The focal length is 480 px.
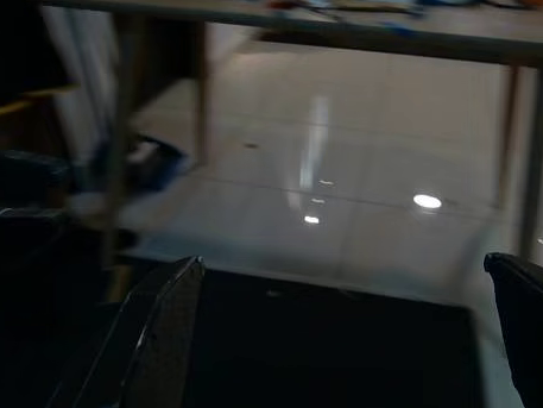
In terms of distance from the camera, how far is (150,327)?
8.0cm

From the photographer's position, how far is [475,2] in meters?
0.923

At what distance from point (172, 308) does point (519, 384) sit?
67 millimetres

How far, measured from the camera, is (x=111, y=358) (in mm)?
75

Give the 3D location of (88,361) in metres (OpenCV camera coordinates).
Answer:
(-0.027, 0.024, 0.075)

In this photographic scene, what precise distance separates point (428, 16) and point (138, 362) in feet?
2.991

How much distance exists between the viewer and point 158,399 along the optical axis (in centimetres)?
8.2

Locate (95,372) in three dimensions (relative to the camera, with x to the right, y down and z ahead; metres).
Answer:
(-0.025, 0.025, 0.073)

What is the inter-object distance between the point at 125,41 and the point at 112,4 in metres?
0.105

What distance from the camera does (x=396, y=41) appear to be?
31.95 inches

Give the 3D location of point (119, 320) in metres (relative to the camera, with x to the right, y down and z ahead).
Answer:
(-0.025, 0.019, 0.082)

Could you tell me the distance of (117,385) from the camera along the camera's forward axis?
7.0 cm

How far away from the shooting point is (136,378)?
0.238ft

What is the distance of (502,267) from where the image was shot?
3.85 inches

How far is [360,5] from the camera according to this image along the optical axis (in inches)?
34.63

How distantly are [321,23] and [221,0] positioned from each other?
8.91 inches
